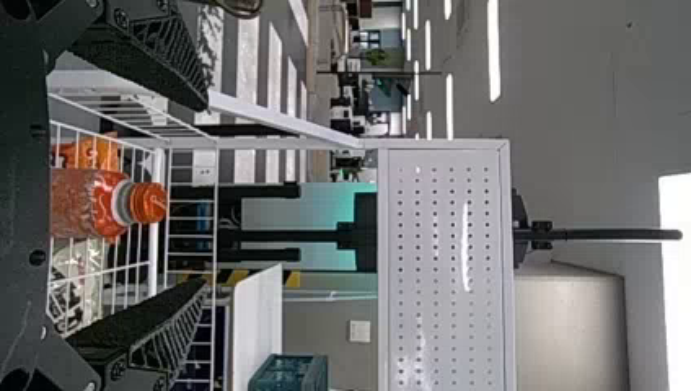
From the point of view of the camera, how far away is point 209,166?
1894 millimetres

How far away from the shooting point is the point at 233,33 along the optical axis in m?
3.060

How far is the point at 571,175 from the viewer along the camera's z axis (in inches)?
105.62

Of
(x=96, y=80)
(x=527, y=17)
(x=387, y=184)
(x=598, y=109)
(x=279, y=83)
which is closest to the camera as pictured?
(x=96, y=80)

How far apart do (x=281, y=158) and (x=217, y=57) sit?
1956mm

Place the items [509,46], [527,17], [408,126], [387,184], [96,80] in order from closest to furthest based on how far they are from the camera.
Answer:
[96,80]
[387,184]
[527,17]
[509,46]
[408,126]

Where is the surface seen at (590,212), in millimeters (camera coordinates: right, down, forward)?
(1713, 130, 2445)

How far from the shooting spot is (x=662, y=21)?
199.5cm

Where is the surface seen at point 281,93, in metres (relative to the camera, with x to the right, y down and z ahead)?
(-0.838, -1.304, 4.577)

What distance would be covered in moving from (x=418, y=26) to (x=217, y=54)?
5.487 metres

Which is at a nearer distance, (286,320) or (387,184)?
(387,184)

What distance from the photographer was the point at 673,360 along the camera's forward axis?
64.66 inches

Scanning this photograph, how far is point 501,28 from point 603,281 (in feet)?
10.320

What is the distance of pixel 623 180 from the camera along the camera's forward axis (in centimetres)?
218.1

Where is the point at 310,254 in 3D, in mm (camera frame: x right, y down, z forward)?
(-219, 379, 2199)

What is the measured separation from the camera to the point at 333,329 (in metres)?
2.094

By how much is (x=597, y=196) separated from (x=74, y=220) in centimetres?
285.8

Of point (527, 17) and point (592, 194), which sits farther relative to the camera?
point (527, 17)

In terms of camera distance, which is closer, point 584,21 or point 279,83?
point 584,21

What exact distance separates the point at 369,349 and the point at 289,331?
1.599 feet

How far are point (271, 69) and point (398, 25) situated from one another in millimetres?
4395

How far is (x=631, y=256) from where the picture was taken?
6.445 feet

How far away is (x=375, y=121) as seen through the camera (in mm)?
7248
